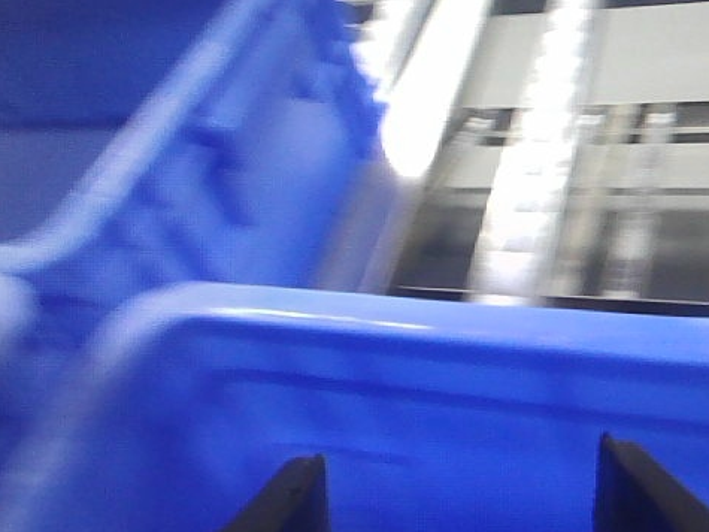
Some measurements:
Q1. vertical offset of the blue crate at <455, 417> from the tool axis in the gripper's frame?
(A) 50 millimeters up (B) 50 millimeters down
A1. B

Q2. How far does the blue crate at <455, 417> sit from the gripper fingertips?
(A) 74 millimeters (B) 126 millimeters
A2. B

